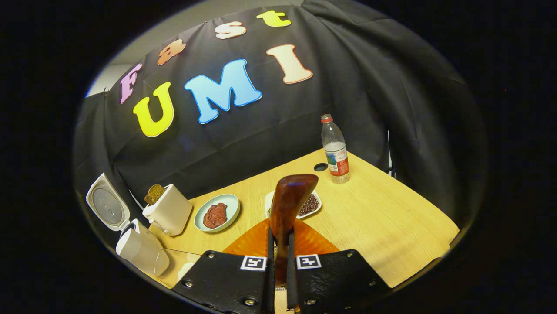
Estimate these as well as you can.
<question>Estimate the camera's range to the wooden spoon at 289,204.
[A] 0.04 m [B] 0.02 m [C] 0.09 m</question>
<answer>[C]</answer>
<question>Who's farther from the camera here, pixel 253,210 or pixel 374,159?
[A] pixel 374,159 [B] pixel 253,210</question>
<answer>[A]</answer>
<question>How far away does pixel 266,205 sit from the point where this was shot?
[A] 0.40 m [B] 0.78 m</question>
<answer>[A]</answer>
<question>Give the depth of pixel 243,86 relative to the camera.
[A] 0.16 m [B] 0.08 m [C] 0.60 m [D] 0.31 m</question>
<answer>[C]</answer>
<question>Does pixel 186,225 lie farther from the camera than pixel 302,213?
[A] No [B] Yes</question>
<answer>[B]</answer>
<question>Range to pixel 189,160?
[A] 0.69 m [B] 0.32 m</question>
<answer>[A]</answer>
<question>So how far is the wooden spoon at 289,204 from pixel 266,205?
[A] 0.23 m [B] 0.34 m</question>
<answer>[B]</answer>
<question>Could you work out the distance between pixel 189,160 and pixel 253,210?
[A] 1.23 m [B] 0.36 m [C] 0.82 m [D] 0.55 m</question>
<answer>[D]</answer>
